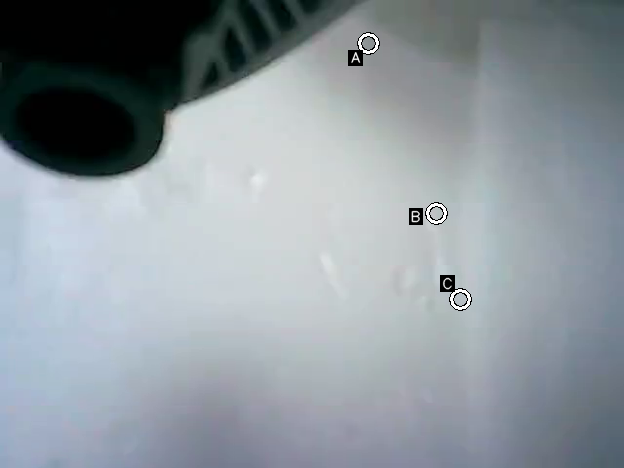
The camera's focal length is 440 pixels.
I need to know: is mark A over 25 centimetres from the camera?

Nope

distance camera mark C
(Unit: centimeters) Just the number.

23.1

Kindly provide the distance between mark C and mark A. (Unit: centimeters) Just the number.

13.5

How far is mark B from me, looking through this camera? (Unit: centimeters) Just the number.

21.8

